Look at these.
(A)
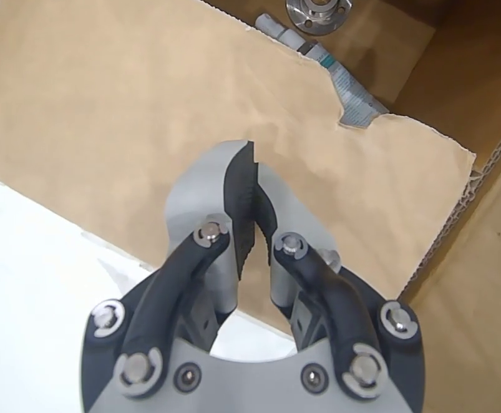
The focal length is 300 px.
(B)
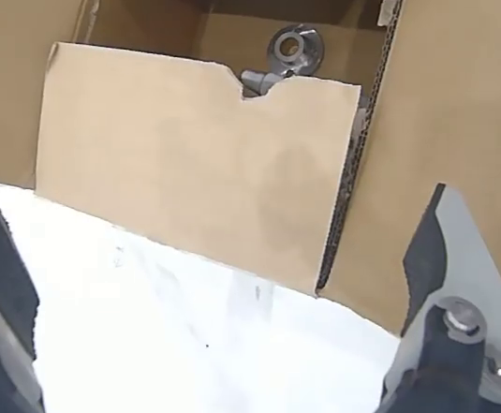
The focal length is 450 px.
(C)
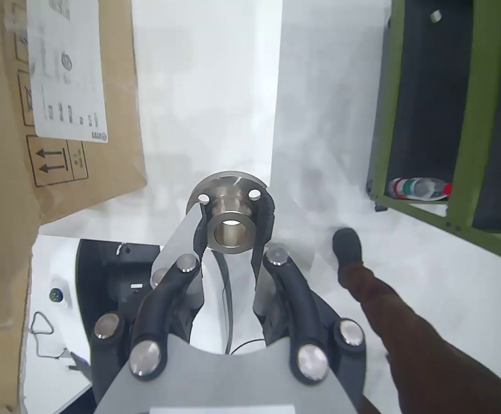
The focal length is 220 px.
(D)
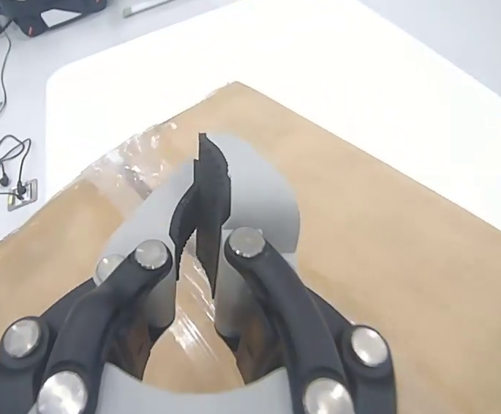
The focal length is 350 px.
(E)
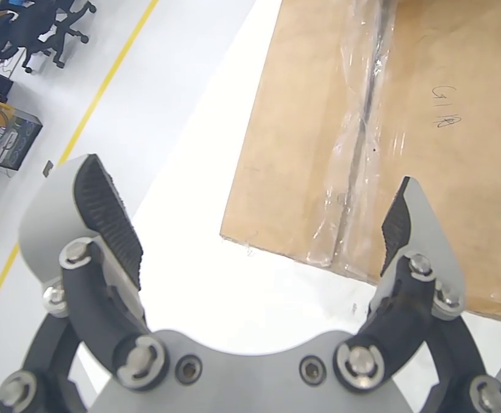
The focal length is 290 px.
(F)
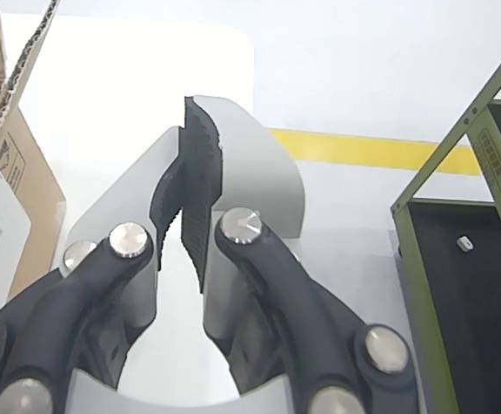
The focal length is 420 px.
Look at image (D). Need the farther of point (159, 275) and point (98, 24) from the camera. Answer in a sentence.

Of the pair point (159, 275) and point (98, 24), the one farther out is point (98, 24).

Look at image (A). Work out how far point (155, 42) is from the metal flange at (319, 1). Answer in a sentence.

Point (155, 42) and the metal flange at (319, 1) sit about 180 mm from each other.

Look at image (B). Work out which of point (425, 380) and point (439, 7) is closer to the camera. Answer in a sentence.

Of point (425, 380) and point (439, 7), nearest the camera position is point (425, 380).

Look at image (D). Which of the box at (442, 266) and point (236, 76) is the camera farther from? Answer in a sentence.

Ranking the box at (442, 266) and point (236, 76) by depth, the farther comes out as point (236, 76).

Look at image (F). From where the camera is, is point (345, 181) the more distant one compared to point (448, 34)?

no

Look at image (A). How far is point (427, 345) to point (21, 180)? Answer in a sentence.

Going straight from point (427, 345) to point (21, 180) covers 205 mm.

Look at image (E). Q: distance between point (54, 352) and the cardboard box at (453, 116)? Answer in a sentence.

Point (54, 352) and the cardboard box at (453, 116) are 265 mm apart.

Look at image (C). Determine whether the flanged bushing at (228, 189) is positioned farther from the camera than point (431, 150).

no

